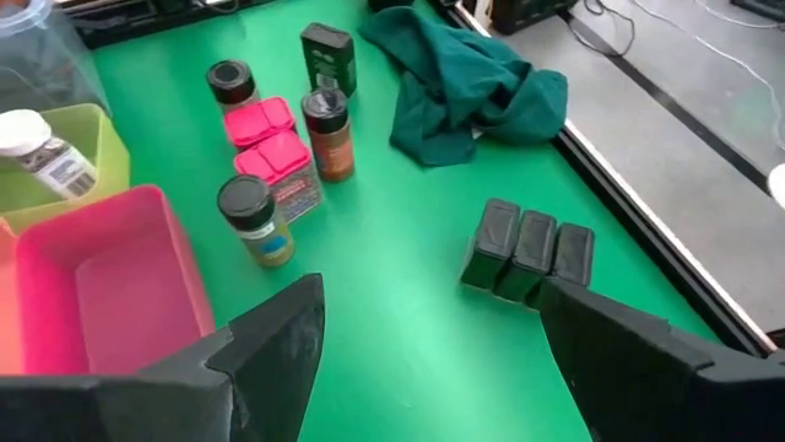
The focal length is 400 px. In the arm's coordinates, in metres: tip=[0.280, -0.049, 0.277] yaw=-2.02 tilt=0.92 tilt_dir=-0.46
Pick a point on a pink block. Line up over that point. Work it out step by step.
Pink block: at (263, 118)
Where the gripper would land: (406, 414)
Offset right in the picture ≈ -0.146 m
Offset up in the picture ≈ 0.259 m
Picture right, in the arm's axes = (cos(yaw), sin(yaw)) = (cos(-2.02), sin(-2.02)) = (-0.434, -0.901)
Picture up, in the arm's axes = (-sin(yaw), cos(yaw)) = (0.901, -0.434)
Move = offset right × picture right + offset up × picture up = -0.146 × (-0.434, -0.901) + 0.259 × (0.901, -0.434) = (0.297, 0.019) m
New position = tip + move = (0.280, -0.049) + (0.297, 0.019) = (0.577, -0.030) m
Length of the move = √(0.297² + 0.019²) = 0.298 m
Lined up to begin with (within 0.02 m)? 0.298 ≥ 0.02, so no
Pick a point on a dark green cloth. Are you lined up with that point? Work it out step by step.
Dark green cloth: at (470, 85)
Where the gripper would land: (406, 414)
Offset right in the picture ≈ 0.074 m
Offset up in the picture ≈ 0.337 m
Picture right, in the arm's axes = (cos(yaw), sin(yaw)) = (cos(-2.02), sin(-2.02)) = (-0.434, -0.901)
Picture up, in the arm's axes = (-sin(yaw), cos(yaw)) = (0.901, -0.434)
Move = offset right × picture right + offset up × picture up = 0.074 × (-0.434, -0.901) + 0.337 × (0.901, -0.434) = (0.272, -0.213) m
New position = tip + move = (0.280, -0.049) + (0.272, -0.213) = (0.552, -0.262) m
Length of the move = √(0.272² + (-0.213)²) = 0.345 m
Lined up (within 0.02 m)? 0.345 ≥ 0.02, so no
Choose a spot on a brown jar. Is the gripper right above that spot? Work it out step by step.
Brown jar: at (325, 112)
Where the gripper would land: (406, 414)
Offset right in the picture ≈ -0.078 m
Offset up in the picture ≈ 0.245 m
Picture right, in the arm's axes = (cos(yaw), sin(yaw)) = (cos(-2.02), sin(-2.02)) = (-0.434, -0.901)
Picture up, in the arm's axes = (-sin(yaw), cos(yaw)) = (0.901, -0.434)
Move = offset right × picture right + offset up × picture up = -0.078 × (-0.434, -0.901) + 0.245 × (0.901, -0.434) = (0.255, -0.036) m
New position = tip + move = (0.280, -0.049) + (0.255, -0.036) = (0.535, -0.085) m
Length of the move = √(0.255² + (-0.036)²) = 0.258 m
Lined up (within 0.02 m)? 0.258 ≥ 0.02, so no
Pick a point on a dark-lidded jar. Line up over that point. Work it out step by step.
Dark-lidded jar: at (247, 201)
Where the gripper would land: (406, 414)
Offset right in the picture ≈ -0.133 m
Offset up in the picture ≈ 0.145 m
Picture right, in the arm's axes = (cos(yaw), sin(yaw)) = (cos(-2.02), sin(-2.02)) = (-0.434, -0.901)
Picture up, in the arm's axes = (-sin(yaw), cos(yaw)) = (0.901, -0.434)
Move = offset right × picture right + offset up × picture up = -0.133 × (-0.434, -0.901) + 0.145 × (0.901, -0.434) = (0.188, 0.057) m
New position = tip + move = (0.280, -0.049) + (0.188, 0.057) = (0.468, 0.008) m
Length of the move = √(0.188² + 0.057²) = 0.196 m
Lined up to begin with (within 0.02 m)? 0.196 ≥ 0.02, so no
